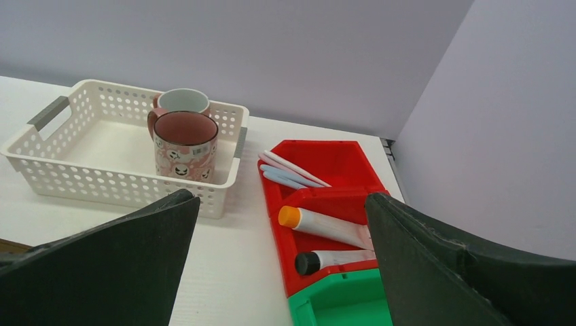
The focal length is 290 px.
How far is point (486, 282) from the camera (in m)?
0.06
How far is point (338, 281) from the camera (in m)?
0.32
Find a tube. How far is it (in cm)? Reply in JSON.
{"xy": [305, 221], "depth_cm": 39.3}
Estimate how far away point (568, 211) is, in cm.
33.2
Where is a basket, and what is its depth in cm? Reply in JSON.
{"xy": [62, 168], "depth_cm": 37.4}
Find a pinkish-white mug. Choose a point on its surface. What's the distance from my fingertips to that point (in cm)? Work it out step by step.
Where the fingertips would meet: pixel (280, 197), depth ≈ 14.9 cm
Pinkish-white mug: pixel (183, 130), depth ≈ 40.0 cm
Ahead = object depth − fingertip depth = 40.0 − 14.9 = 25.1 cm
Right of the fingertips ≈ -13.8 cm
Down from the fingertips ≈ -6.1 cm
Distance = √(ahead² + right² + down²) = √(25.1² + (-13.8)² + (-6.1)²) = 29.3 cm
